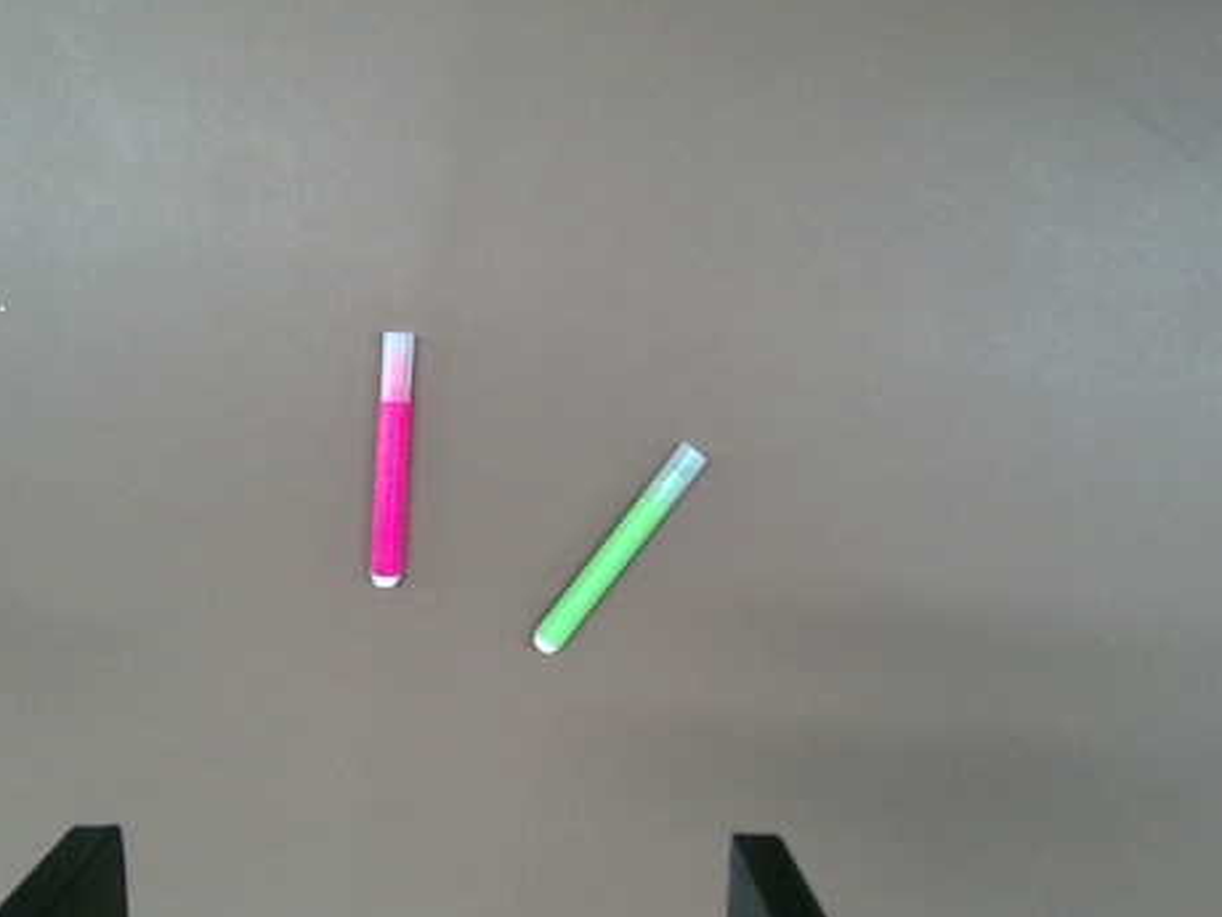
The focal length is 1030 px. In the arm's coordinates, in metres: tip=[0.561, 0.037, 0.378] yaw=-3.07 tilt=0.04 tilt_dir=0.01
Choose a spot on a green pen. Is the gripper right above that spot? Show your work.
Green pen: at (686, 466)
Where the gripper would land: (511, 516)
Offset right in the image ≈ 0.091 m
Offset up in the image ≈ 0.026 m
Image right, in the arm's axes = (cos(yaw), sin(yaw)) = (cos(-3.07), sin(-3.07)) = (-0.997, -0.072)
Image up, in the arm's axes = (-sin(yaw), cos(yaw)) = (0.072, -0.997)
Move = offset right * image right + offset up * image up = 0.091 * (-0.997, -0.072) + 0.026 * (0.072, -0.997) = (-0.089, -0.032) m
Target = tip + move = (0.561, 0.037) + (-0.089, -0.032) = (0.472, 0.005) m
Length of the move = sqrt((-0.089)^2 + (-0.032)^2) = 0.095 m
Lined up (within 0.02 m)? 0.095 >= 0.02, so no
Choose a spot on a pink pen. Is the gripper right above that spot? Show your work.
Pink pen: at (397, 346)
Where the gripper would land: (511, 516)
Offset right in the image ≈ -0.058 m
Offset up in the image ≈ 0.089 m
Image right, in the arm's axes = (cos(yaw), sin(yaw)) = (cos(-3.07), sin(-3.07)) = (-0.997, -0.072)
Image up, in the arm's axes = (-sin(yaw), cos(yaw)) = (0.072, -0.997)
Move = offset right * image right + offset up * image up = -0.058 * (-0.997, -0.072) + 0.089 * (0.072, -0.997) = (0.064, -0.085) m
Target = tip + move = (0.561, 0.037) + (0.064, -0.085) = (0.625, -0.048) m
Length of the move = sqrt(0.064^2 + (-0.085)^2) = 0.106 m
Lined up (within 0.02 m)? 0.106 >= 0.02, so no
